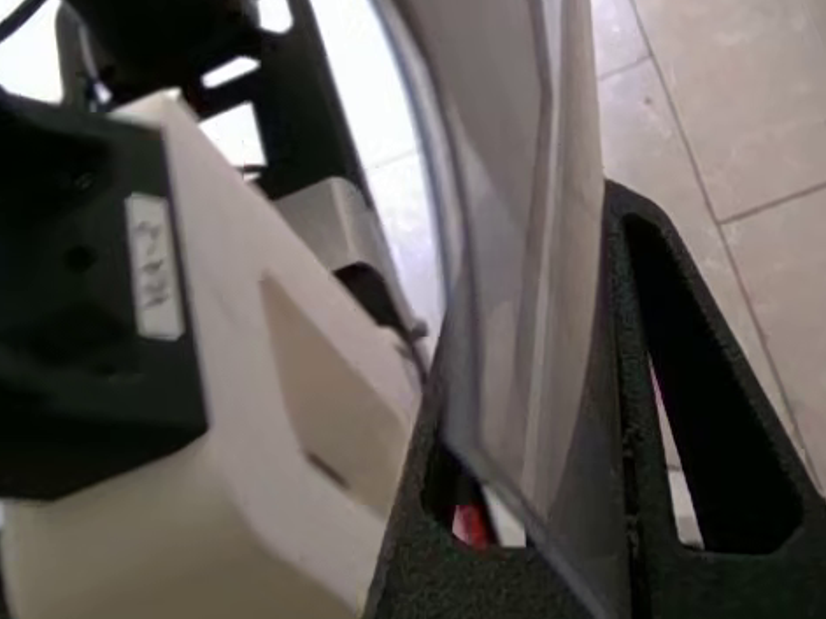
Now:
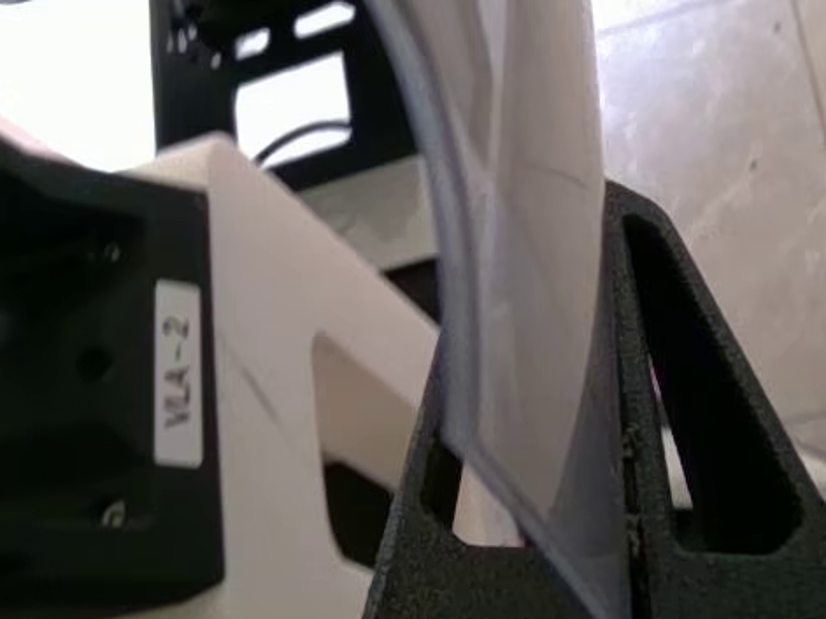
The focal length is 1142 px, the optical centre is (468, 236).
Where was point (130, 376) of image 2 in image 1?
[112, 268]
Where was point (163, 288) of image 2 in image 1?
[135, 200]
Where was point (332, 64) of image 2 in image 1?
[243, 112]
